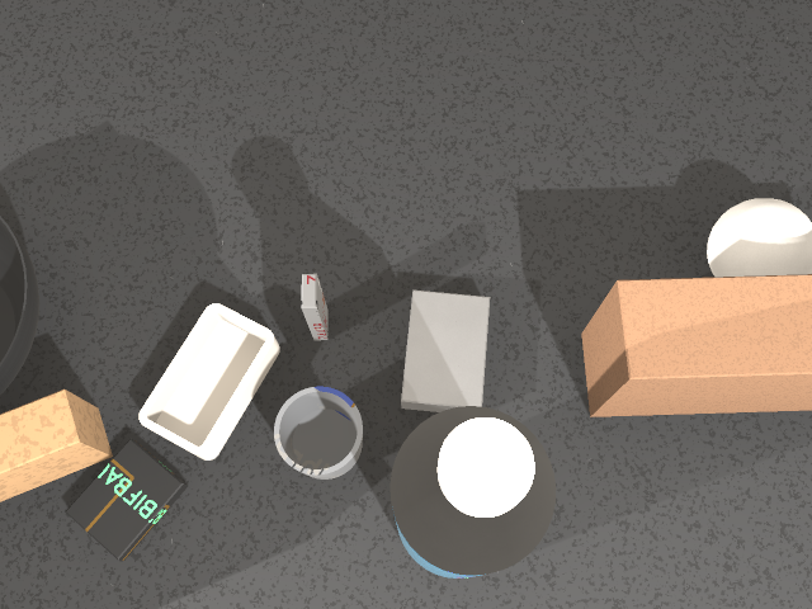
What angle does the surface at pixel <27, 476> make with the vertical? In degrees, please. 0
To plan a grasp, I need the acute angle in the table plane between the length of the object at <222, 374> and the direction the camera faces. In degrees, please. 29
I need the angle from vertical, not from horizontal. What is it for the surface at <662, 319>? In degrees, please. 90
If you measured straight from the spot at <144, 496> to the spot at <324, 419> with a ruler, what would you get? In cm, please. 10.4
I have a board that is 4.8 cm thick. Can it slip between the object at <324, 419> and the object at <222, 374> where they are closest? no
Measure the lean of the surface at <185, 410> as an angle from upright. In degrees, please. 90
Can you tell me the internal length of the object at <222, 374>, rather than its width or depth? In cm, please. 7.0
